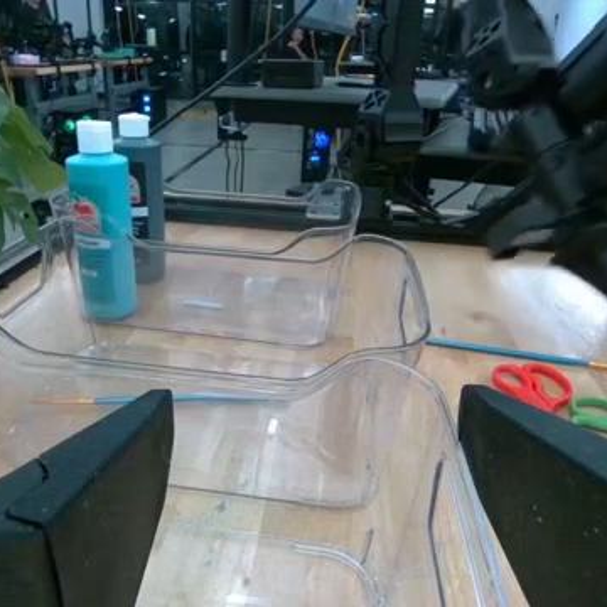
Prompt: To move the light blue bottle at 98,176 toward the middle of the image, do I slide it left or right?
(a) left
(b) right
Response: b

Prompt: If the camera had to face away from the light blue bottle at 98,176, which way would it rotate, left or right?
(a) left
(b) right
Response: b

